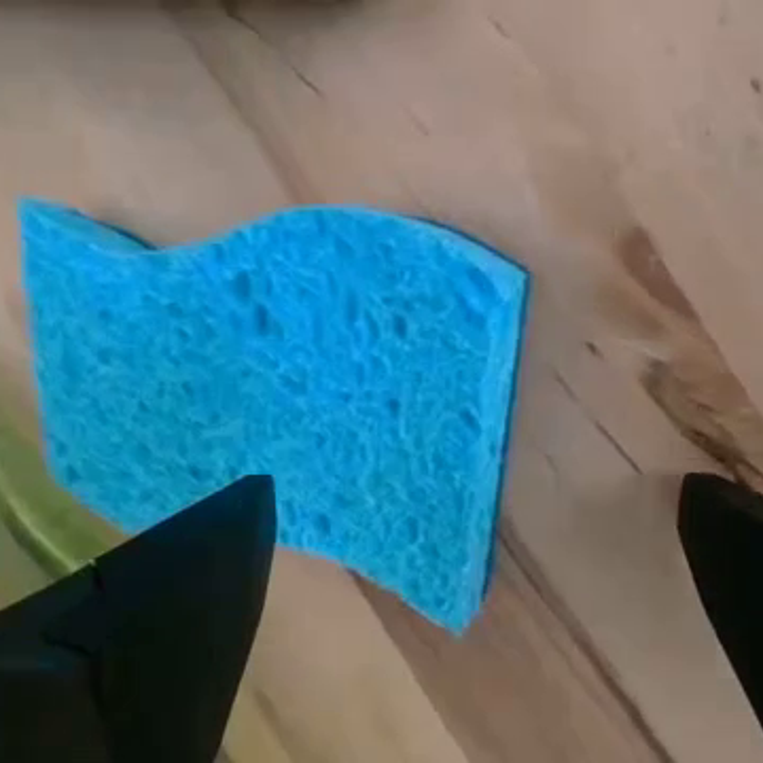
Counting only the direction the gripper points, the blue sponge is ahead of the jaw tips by eighteen millimetres.
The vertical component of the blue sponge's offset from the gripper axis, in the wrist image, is eleven millimetres up.
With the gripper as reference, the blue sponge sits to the left.
